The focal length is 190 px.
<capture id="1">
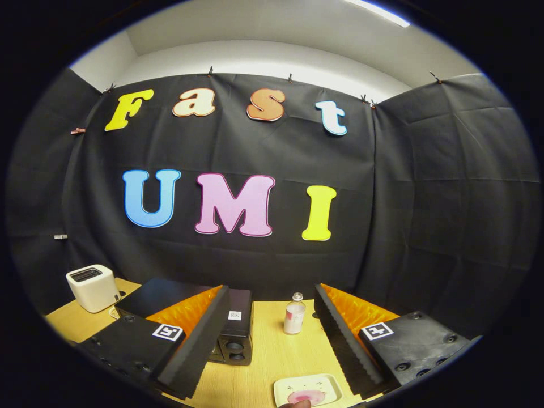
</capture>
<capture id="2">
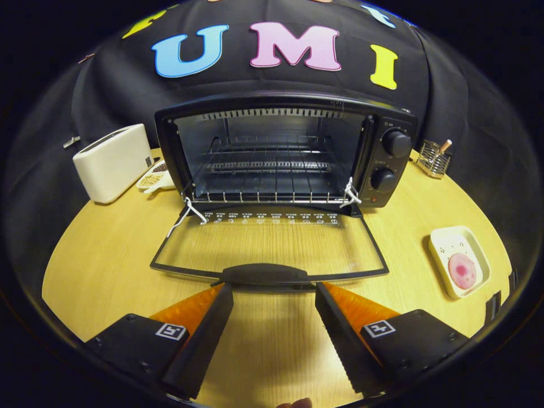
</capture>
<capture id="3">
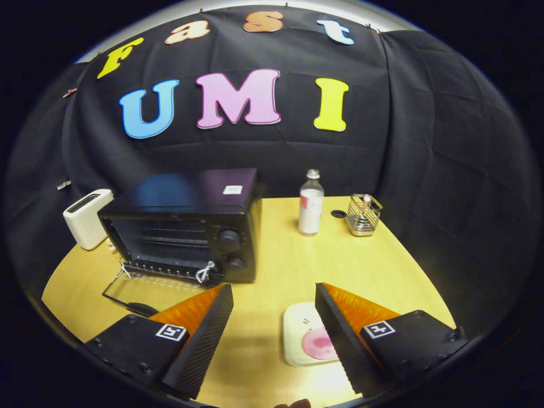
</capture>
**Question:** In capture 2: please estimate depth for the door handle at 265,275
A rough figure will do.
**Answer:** around 18cm

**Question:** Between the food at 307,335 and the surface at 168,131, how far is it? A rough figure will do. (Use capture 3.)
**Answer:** around 94cm

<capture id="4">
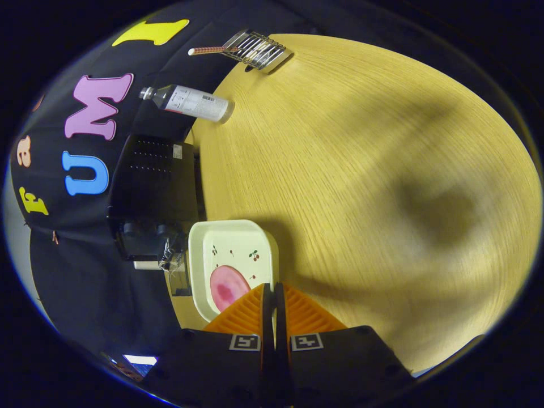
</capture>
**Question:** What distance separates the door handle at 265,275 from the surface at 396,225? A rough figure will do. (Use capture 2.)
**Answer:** around 24cm

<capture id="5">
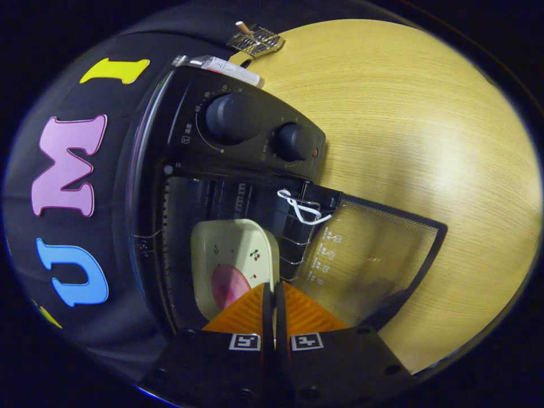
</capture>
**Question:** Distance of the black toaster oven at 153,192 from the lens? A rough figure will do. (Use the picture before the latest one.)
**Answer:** around 29cm

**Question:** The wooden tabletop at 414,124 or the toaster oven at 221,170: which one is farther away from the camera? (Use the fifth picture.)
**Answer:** the wooden tabletop

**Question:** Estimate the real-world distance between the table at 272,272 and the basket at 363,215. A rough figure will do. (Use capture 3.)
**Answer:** around 31cm

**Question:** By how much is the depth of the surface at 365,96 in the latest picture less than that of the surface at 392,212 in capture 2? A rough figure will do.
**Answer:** 12cm

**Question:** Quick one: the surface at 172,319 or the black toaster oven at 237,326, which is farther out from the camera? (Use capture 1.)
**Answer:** the black toaster oven at 237,326

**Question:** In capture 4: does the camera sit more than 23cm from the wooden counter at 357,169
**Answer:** nope

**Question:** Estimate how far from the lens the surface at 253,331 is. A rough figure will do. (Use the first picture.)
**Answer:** around 48cm

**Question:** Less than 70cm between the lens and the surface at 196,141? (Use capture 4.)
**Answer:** yep

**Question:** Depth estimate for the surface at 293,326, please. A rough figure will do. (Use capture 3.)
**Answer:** around 24cm

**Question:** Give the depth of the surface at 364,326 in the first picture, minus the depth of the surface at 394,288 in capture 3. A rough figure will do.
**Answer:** -22cm

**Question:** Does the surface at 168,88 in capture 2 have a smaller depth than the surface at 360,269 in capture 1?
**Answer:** yep

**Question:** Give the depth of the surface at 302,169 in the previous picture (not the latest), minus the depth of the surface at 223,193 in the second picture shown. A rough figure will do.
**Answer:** -10cm

